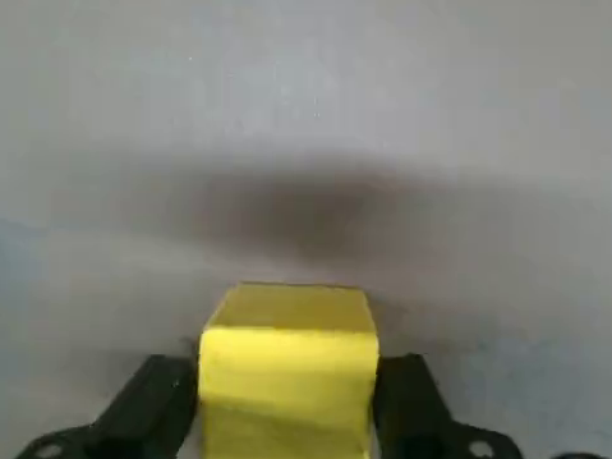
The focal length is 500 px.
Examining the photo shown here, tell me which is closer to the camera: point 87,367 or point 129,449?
point 129,449

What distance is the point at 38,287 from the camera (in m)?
0.18

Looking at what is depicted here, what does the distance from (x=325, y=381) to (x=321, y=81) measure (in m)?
0.10

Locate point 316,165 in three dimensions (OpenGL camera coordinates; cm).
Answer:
(0.4, 2.3, -17.6)

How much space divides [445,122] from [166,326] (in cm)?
12.6

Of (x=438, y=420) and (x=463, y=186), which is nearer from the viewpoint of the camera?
(x=438, y=420)

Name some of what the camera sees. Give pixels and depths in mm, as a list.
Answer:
- yellow block (286, 390): 134 mm

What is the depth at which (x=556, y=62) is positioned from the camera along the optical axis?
0.17 metres

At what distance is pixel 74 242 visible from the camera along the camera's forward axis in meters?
0.18

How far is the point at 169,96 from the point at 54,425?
13.3 cm

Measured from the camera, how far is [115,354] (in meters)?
0.19

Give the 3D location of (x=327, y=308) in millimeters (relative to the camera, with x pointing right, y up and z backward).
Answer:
(7, -25, -155)

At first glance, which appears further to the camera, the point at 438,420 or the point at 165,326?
the point at 165,326

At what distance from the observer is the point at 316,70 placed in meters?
0.17

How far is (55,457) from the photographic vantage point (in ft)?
0.32

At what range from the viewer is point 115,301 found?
186mm

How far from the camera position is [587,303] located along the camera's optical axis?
18.2 cm

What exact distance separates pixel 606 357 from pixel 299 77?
0.15m
